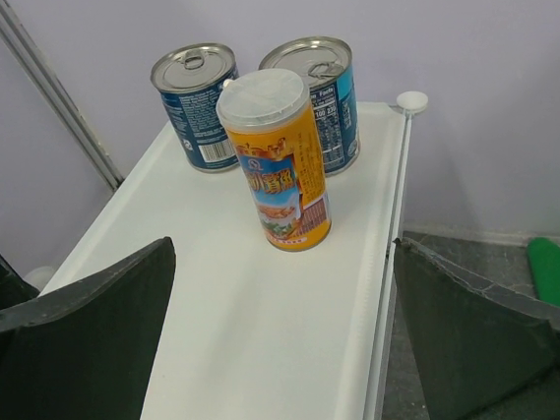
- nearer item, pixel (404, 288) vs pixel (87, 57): pixel (404, 288)
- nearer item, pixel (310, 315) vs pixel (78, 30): pixel (310, 315)
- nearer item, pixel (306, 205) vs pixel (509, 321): pixel (509, 321)
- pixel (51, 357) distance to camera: 76 millimeters
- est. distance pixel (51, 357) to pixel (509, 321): 89 millimeters
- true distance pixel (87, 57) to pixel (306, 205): 591 millimeters
